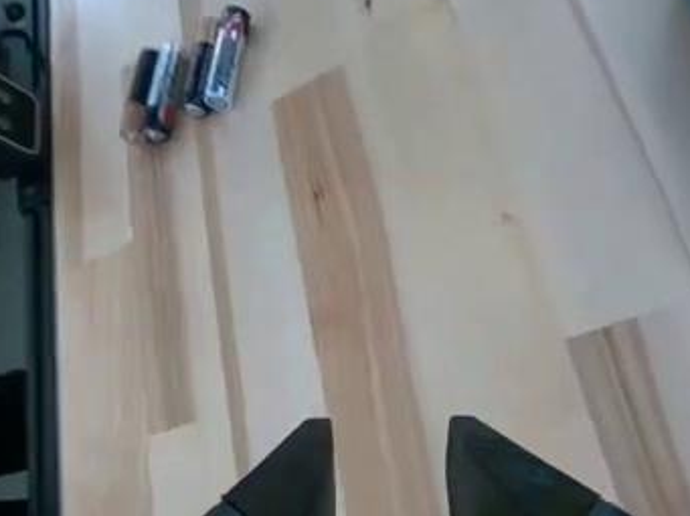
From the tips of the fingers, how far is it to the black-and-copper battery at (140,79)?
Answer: 29.3 centimetres
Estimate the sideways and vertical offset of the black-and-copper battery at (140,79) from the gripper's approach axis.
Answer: left: 10.4 centimetres, up: 6.1 centimetres
